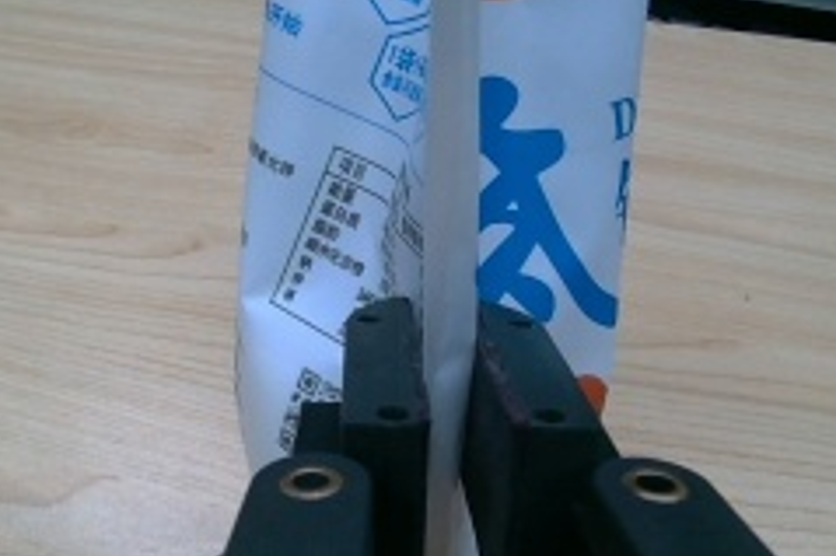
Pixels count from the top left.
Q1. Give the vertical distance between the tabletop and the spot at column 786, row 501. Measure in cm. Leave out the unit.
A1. 0.0

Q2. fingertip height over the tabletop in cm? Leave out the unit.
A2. 8.4

